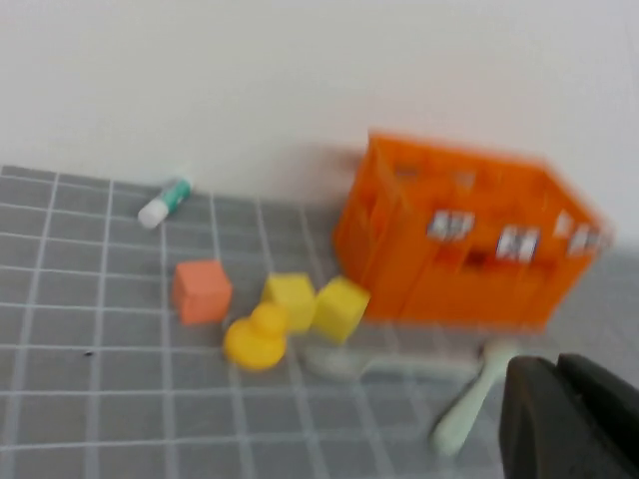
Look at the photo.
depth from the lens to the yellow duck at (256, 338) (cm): 46
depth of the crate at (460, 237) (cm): 48
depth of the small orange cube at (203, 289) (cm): 47
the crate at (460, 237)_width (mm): 235
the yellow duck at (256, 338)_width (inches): 2
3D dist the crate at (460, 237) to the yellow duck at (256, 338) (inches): 7
